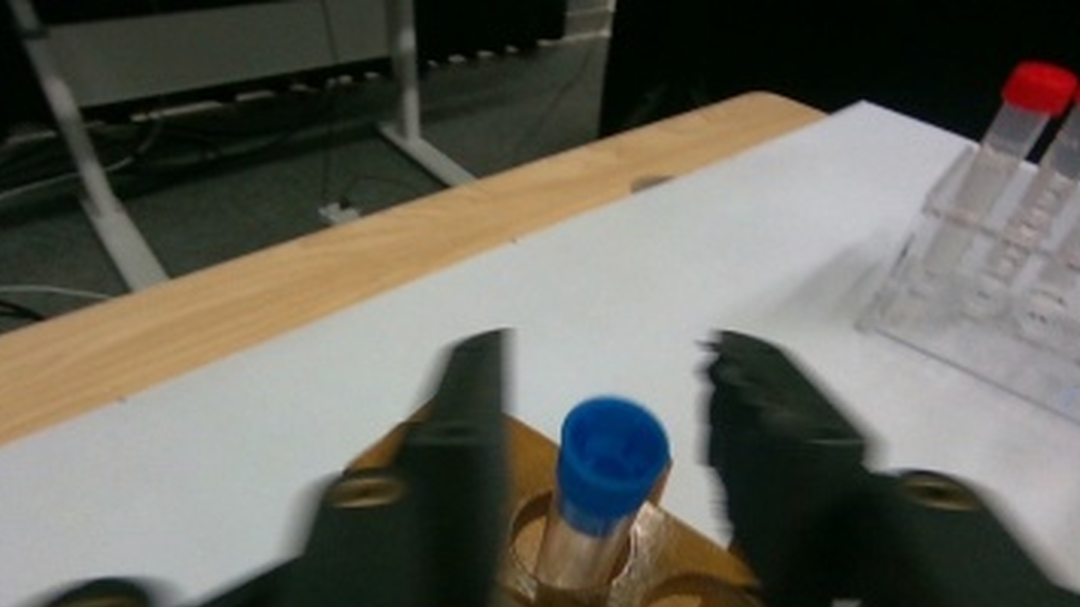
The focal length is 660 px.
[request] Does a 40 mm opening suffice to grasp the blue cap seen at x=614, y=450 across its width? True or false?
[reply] True
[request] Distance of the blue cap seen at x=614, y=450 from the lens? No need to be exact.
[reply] The depth is 100 mm.
